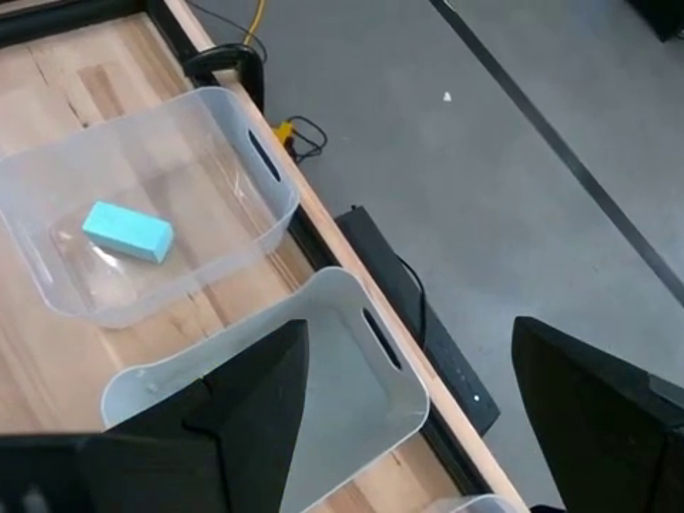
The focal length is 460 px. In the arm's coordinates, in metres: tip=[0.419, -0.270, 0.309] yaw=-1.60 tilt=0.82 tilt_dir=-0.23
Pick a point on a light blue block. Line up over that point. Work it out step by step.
Light blue block: at (124, 230)
Spot straight below the gripper: (303, 435)
Offset right in the image ≈ -0.164 m
Offset up in the image ≈ 0.154 m
Image right, in the arm's axes = (cos(yaw), sin(yaw)) = (cos(-1.60), sin(-1.60)) = (-0.029, -1.000)
Image up, in the arm's axes = (-sin(yaw), cos(yaw)) = (1.000, -0.029)
Move = offset right * image right + offset up * image up = -0.164 * (-0.029, -1.000) + 0.154 * (1.000, -0.029) = (0.159, 0.160) m
Goal = tip + move = (0.419, -0.270) + (0.159, 0.160) = (0.578, -0.110) m
Length of the move = sqrt(0.159^2 + 0.160^2) = 0.226 m
Lined up before moving (within 0.02 m)? 0.226 >= 0.02, so no
